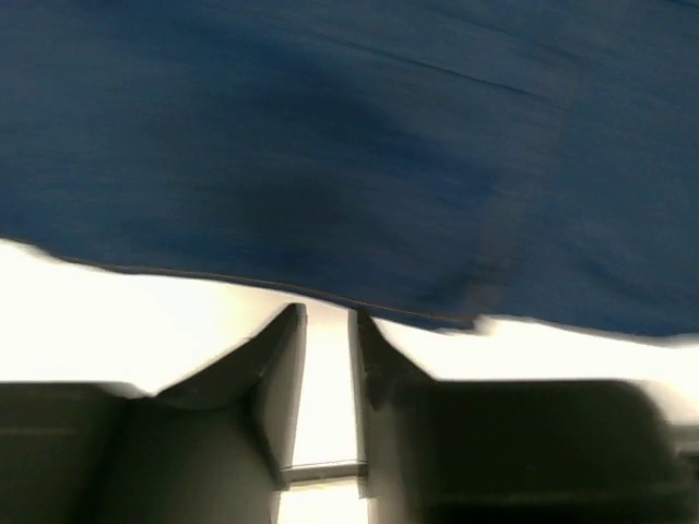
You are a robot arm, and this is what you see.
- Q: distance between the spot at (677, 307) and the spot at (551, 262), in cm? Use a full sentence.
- The direct distance between the spot at (677, 307) and the spot at (551, 262) works out to 10.0 cm.
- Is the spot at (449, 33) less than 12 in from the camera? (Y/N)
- Y.
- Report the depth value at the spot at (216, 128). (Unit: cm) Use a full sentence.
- The distance from the camera to the spot at (216, 128) is 21.0 cm.
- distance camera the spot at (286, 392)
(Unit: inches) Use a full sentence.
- The depth of the spot at (286, 392) is 4.8 in.
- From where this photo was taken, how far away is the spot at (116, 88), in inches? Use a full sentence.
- Seen from the camera, the spot at (116, 88) lies at a depth of 7.8 in.
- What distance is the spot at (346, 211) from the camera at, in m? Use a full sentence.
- The spot at (346, 211) sits 0.236 m from the camera.
